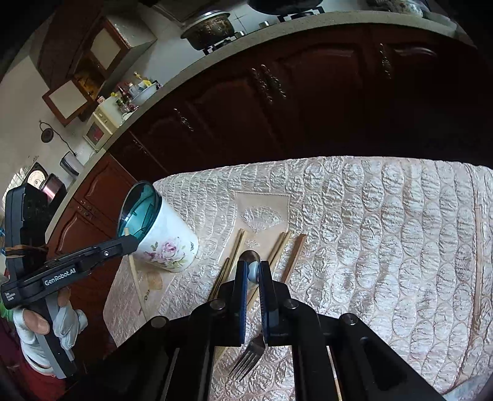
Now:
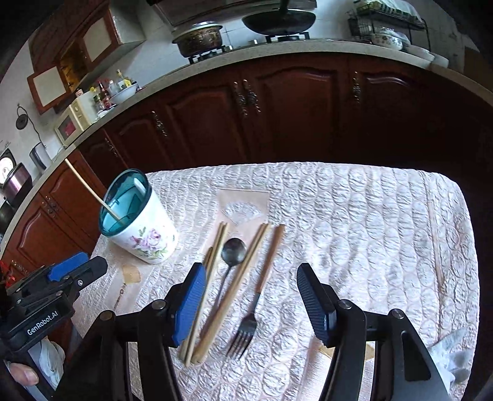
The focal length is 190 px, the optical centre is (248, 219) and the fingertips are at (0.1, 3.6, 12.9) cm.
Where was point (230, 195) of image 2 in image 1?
[248, 199]
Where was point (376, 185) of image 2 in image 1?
[415, 186]
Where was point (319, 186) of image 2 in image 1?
[346, 187]
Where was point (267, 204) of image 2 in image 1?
[288, 210]
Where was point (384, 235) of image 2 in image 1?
[422, 252]
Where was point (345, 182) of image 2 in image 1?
[378, 182]
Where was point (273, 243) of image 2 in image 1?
[292, 257]
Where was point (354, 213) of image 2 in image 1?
[388, 222]
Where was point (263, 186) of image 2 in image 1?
[282, 188]
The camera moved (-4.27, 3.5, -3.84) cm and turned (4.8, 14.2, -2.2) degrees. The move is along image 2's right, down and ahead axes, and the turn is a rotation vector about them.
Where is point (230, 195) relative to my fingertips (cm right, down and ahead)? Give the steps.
In image 1: (248, 199)
Lens distortion: small
With the camera's turn undone = (248, 199) rotated by (-4.8, -14.2, 2.2) degrees = (201, 214)
Disparity in x = 201 − 230 = -29 px
Pixels from centre = 201 − 248 = -47 px
Depth = (focal length × move right − pixels from centre × move ahead) ÷ disparity = (190 × (-4.27) − (-47) × (-3.84)) ÷ (-29) = (-811.3 − 180.48) ÷ (-29) = -991.78 ÷ (-29) = 34.2 cm
Right of the camera = (x − centre x) × depth ÷ focal length = (230 − 248) × 34.2 ÷ 190 = -3.2 cm
Down from the camera = (y − centre y) × depth ÷ focal length = (195 − 219) × 34.2 ÷ 190 = -4.3 cm
Offset = (right, down, depth) − fingertips = (-3.2, -4.3, 34.2) − (0.1, 3.6, 12.9) = (-3.3, -7.9, 21.3) cm
Between the fingers? no
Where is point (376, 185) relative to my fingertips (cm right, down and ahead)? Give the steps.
In image 1: (415, 186)
Lens distortion: too large to triangulate
Depth by eye ≈ 24.7 cm
Right of the camera ≈ 20.1 cm
Down from the camera ≈ -5.3 cm
Offset = (right, down, depth) − fingertips = (20.1, -5.3, 24.7) − (0.1, 3.6, 12.9) = (20.0, -8.9, 11.8) cm
Between the fingers? no
